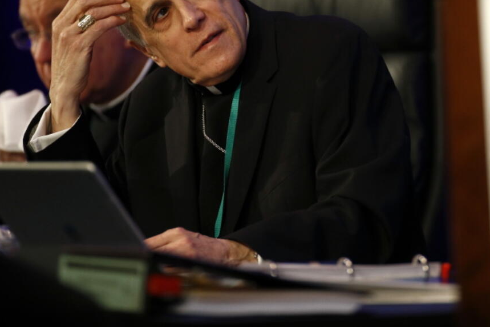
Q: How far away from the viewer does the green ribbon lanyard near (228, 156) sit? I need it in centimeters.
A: 206.2cm.
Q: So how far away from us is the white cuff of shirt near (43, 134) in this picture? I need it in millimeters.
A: 2133mm.
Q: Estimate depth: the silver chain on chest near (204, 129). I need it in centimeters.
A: 214.3cm.
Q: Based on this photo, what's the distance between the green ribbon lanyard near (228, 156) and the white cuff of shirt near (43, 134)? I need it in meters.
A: 0.291m.
